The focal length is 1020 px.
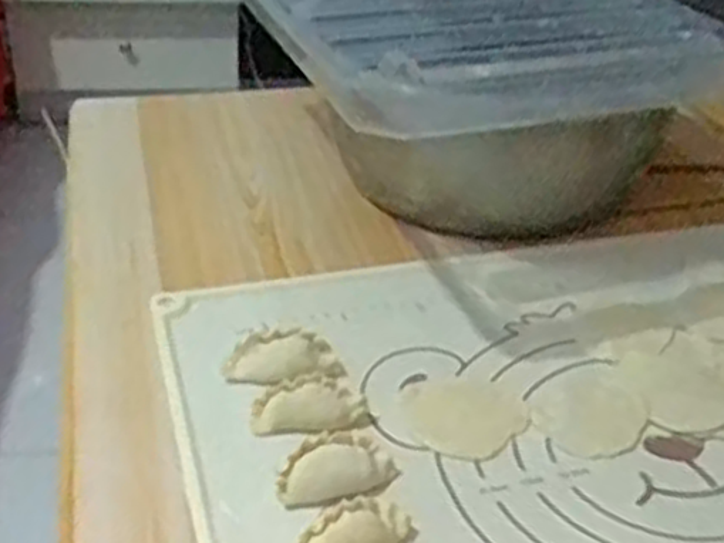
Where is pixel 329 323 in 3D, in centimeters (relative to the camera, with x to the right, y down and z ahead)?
(-2.0, 3.1, 61.2)

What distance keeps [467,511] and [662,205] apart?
33.9 cm

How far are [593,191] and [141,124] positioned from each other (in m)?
0.384

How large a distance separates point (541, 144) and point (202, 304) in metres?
0.240

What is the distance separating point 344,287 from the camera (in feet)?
2.071

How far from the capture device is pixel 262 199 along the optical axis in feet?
2.417

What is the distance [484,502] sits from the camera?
483 mm

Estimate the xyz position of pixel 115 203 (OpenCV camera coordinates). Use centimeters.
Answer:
(-17.8, -4.9, 73.6)

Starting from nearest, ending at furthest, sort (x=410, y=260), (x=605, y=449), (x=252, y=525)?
1. (x=252, y=525)
2. (x=605, y=449)
3. (x=410, y=260)

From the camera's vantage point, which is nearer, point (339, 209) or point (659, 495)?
point (659, 495)

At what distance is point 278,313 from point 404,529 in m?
0.189

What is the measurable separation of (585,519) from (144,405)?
231mm

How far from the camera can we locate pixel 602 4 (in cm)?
77.3

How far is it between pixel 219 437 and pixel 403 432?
0.094m

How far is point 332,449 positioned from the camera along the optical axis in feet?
1.590

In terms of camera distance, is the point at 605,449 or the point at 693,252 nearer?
the point at 605,449

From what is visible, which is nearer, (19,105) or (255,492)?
(255,492)

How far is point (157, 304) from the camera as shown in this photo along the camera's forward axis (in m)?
0.613

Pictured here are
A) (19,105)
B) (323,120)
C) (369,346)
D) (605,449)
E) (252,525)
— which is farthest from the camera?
(19,105)

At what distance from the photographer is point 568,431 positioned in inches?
20.58

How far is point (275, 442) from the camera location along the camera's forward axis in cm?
50.8

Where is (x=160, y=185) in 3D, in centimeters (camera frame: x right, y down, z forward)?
(-15.2, -6.5, 76.5)

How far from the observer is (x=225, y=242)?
0.700 m
